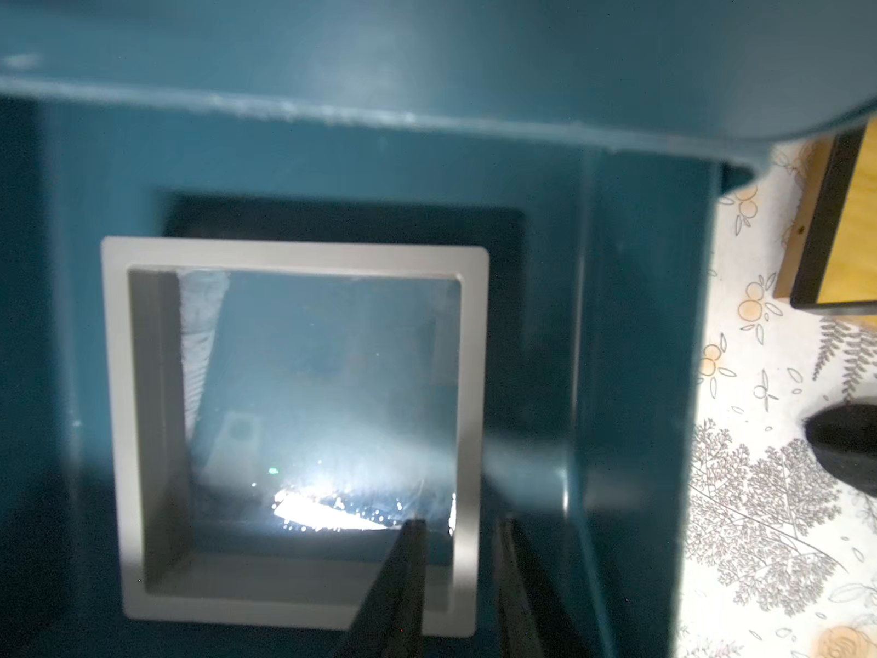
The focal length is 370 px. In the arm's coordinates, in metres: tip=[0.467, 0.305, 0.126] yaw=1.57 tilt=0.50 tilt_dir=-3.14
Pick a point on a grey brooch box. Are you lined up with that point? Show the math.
Grey brooch box: at (296, 434)
Going straight down, the gripper lands at: (461, 515)
Offset right in the image ≈ -0.056 m
Offset up in the image ≈ 0.018 m
Image right, in the arm's axes = (cos(yaw), sin(yaw)) = (cos(1.57), sin(1.57)) = (0.001, 1.000)
Image up, in the arm's axes = (-sin(yaw), cos(yaw)) = (-1.000, 0.001)
Move = offset right · image right + offset up · image up = -0.056 · (0.001, 1.000) + 0.018 · (-1.000, 0.001) = (-0.018, -0.056) m
Target = tip + move = (0.467, 0.305) + (-0.018, -0.056) = (0.449, 0.249) m
Length of the move = √((-0.018)² + (-0.056)²) = 0.059 m
Lined up (within 0.02 m)? 0.059 ≥ 0.02, so no
